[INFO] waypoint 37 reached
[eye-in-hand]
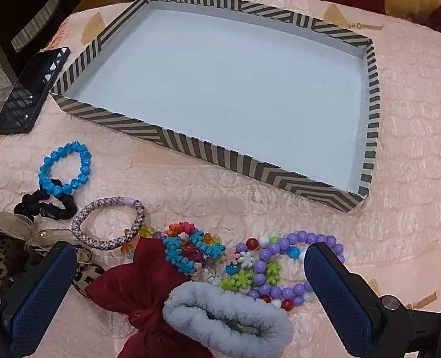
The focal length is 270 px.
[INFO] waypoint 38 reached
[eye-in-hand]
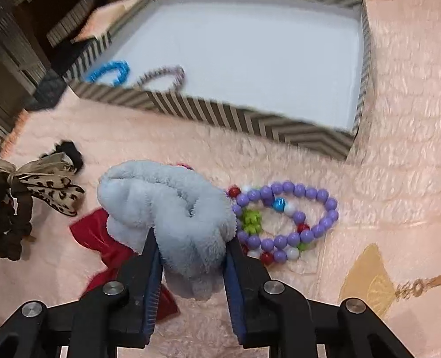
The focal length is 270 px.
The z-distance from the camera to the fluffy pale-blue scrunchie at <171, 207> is 11.2 centimetres.
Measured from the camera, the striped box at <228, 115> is 21.2 centimetres away.
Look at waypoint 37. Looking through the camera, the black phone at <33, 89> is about 29.0 centimetres away.
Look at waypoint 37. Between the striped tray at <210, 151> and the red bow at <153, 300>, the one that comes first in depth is the red bow.
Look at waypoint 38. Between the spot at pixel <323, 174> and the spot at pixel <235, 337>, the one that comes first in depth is the spot at pixel <235, 337>.
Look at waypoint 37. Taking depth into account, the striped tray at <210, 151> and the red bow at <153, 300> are 12.1 centimetres apart.
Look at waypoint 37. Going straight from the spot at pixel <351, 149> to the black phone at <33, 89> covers 39.7 centimetres.
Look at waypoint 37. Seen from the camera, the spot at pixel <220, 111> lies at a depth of 26.6 centimetres.
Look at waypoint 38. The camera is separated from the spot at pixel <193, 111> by 22.8 centimetres.
